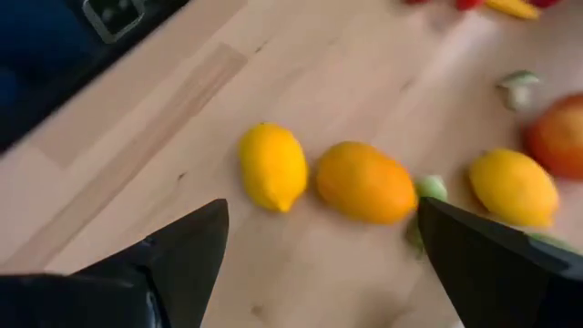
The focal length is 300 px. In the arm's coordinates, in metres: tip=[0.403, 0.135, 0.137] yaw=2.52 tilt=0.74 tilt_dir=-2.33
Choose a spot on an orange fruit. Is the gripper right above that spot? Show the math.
Orange fruit: at (365, 186)
Going straight down, the gripper lands at: (283, 249)
Offset right in the picture ≈ 0.053 m
Offset up in the picture ≈ 0.039 m
Picture right, in the arm's axes = (cos(yaw), sin(yaw)) = (cos(2.52), sin(2.52)) = (-0.813, 0.582)
Picture up, in the arm's axes = (-sin(yaw), cos(yaw)) = (-0.582, -0.813)
Move = offset right × picture right + offset up × picture up = 0.053 × (-0.813, 0.582) + 0.039 × (-0.582, -0.813) = (-0.066, -0.001) m
Target = tip + move = (0.403, 0.135) + (-0.066, -0.001) = (0.337, 0.134) m
Length of the move = √((-0.066)² + (-0.001)²) = 0.066 m
Lined up (within 0.02 m)? 0.066 ≥ 0.02, so no
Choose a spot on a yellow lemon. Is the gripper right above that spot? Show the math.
Yellow lemon: at (274, 165)
Going straight down, the gripper lands at: (283, 249)
Offset right in the picture ≈ -0.012 m
Offset up in the picture ≈ 0.054 m
Picture right, in the arm's axes = (cos(yaw), sin(yaw)) = (cos(2.52), sin(2.52)) = (-0.813, 0.582)
Picture up, in the arm's axes = (-sin(yaw), cos(yaw)) = (-0.582, -0.813)
Move = offset right × picture right + offset up × picture up = -0.012 × (-0.813, 0.582) + 0.054 × (-0.582, -0.813) = (-0.022, -0.051) m
Target = tip + move = (0.403, 0.135) + (-0.022, -0.051) = (0.381, 0.084) m
Length of the move = √((-0.022)² + (-0.051)²) = 0.056 m
Lined up (within 0.02 m)? 0.056 ≥ 0.02, so no
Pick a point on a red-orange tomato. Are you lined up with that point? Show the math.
Red-orange tomato: at (553, 137)
Going straight down, the gripper lands at: (283, 249)
Offset right in the picture ≈ 0.226 m
Offset up in the picture ≈ 0.092 m
Picture right, in the arm's axes = (cos(yaw), sin(yaw)) = (cos(2.52), sin(2.52)) = (-0.813, 0.582)
Picture up, in the arm's axes = (-sin(yaw), cos(yaw)) = (-0.582, -0.813)
Move = offset right × picture right + offset up × picture up = 0.226 × (-0.813, 0.582) + 0.092 × (-0.582, -0.813) = (-0.237, 0.057) m
Target = tip + move = (0.403, 0.135) + (-0.237, 0.057) = (0.166, 0.192) m
Length of the move = √((-0.237)² + 0.057²) = 0.244 m
Lined up (within 0.02 m)? 0.244 ≥ 0.02, so no
